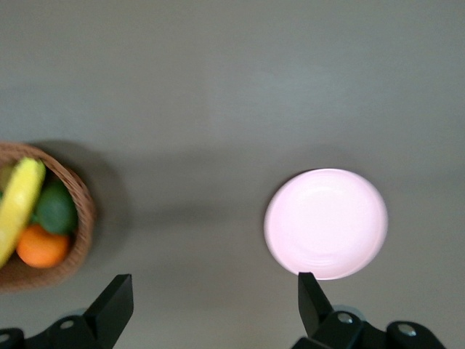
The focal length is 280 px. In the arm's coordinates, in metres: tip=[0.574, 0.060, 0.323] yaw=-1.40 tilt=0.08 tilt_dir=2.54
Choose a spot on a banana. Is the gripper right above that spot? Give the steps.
Banana: at (22, 193)
Where the gripper would land: (236, 177)
Gap right in the image ≈ -0.311 m
Gap up in the image ≈ -0.004 m
Image right, in the arm's axes = (cos(yaw), sin(yaw)) = (cos(-1.40), sin(-1.40)) = (0.170, -0.985)
Image up, in the arm's axes = (-sin(yaw), cos(yaw)) = (0.985, 0.170)
Move = gap right × image right + gap up × image up = -0.311 × (0.170, -0.985) + (-0.004) × (0.985, 0.170) = (-0.057, 0.306) m
Target = tip + move = (0.574, 0.060) + (-0.057, 0.306) = (0.517, 0.366) m
Length of the move = √((-0.057)² + 0.306²) = 0.311 m
Lined up (within 0.02 m)? 0.311 ≥ 0.02, so no
